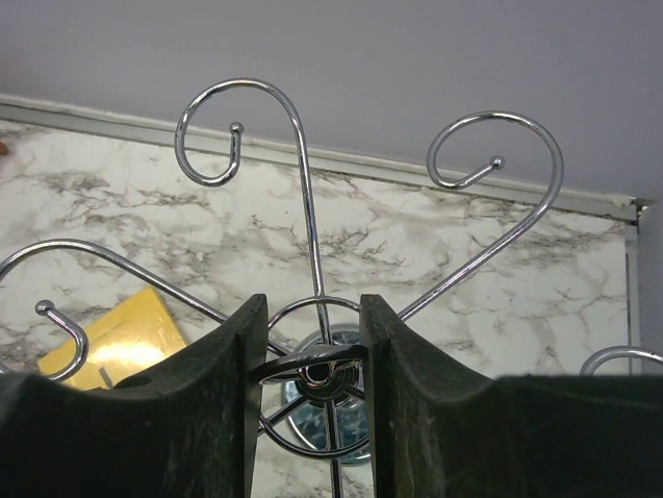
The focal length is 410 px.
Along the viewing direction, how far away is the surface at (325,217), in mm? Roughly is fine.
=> 522 millimetres
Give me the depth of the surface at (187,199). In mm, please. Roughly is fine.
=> 539 millimetres
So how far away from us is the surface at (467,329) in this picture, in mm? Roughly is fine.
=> 467 millimetres
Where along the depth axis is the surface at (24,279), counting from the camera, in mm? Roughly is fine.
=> 509 millimetres
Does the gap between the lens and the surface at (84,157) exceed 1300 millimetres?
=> no
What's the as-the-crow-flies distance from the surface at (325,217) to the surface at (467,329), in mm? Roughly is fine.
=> 218 millimetres
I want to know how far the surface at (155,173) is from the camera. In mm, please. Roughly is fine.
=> 555 millimetres
